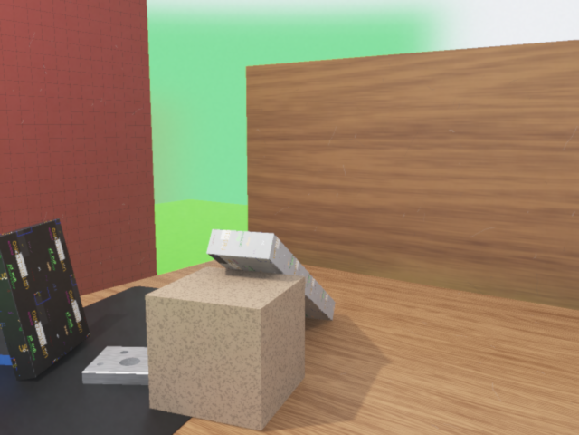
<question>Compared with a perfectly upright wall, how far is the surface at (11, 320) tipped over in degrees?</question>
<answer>Approximately 0°.</answer>
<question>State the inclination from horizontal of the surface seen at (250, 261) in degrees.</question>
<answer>Approximately 32°.</answer>
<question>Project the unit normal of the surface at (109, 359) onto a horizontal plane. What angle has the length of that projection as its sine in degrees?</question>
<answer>Approximately 0°.</answer>
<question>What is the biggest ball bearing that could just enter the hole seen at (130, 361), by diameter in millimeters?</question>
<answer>Approximately 20 mm.</answer>
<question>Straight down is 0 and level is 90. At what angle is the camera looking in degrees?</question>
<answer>Approximately 81°.</answer>
